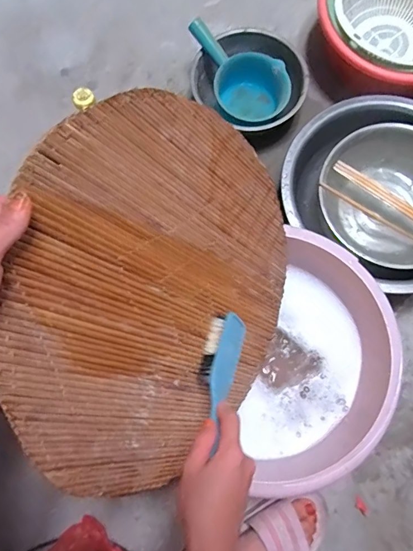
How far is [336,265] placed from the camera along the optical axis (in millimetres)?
650

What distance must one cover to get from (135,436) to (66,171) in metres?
0.266

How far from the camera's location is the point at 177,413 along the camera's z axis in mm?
474

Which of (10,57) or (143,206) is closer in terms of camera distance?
(143,206)

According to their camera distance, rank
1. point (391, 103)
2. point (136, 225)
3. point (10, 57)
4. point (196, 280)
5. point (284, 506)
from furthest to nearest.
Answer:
point (10, 57)
point (391, 103)
point (284, 506)
point (196, 280)
point (136, 225)

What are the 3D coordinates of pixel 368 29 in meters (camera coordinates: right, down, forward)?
(0.334, -0.506, 0.845)

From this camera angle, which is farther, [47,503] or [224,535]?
[47,503]

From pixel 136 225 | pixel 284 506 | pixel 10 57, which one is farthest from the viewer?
pixel 10 57

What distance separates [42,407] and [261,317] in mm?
339

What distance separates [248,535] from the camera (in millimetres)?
595

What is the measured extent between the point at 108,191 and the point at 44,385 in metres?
0.173

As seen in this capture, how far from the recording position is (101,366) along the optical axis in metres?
0.378

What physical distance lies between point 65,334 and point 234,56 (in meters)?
0.659

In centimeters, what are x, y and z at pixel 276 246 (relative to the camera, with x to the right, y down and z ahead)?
(10.2, -4.2, 59.2)

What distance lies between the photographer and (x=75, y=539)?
60.1 centimetres

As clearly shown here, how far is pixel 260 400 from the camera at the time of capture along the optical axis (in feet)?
2.089

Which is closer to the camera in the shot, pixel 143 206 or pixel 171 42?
pixel 143 206

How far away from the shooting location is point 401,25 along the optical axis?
0.860 m

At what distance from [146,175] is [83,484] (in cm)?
29.2

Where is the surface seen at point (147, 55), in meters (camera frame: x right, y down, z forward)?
(-0.122, -0.457, 0.873)

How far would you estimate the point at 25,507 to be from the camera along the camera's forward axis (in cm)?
67.2

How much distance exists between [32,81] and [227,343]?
28.19 inches

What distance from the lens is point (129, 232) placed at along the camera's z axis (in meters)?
0.392
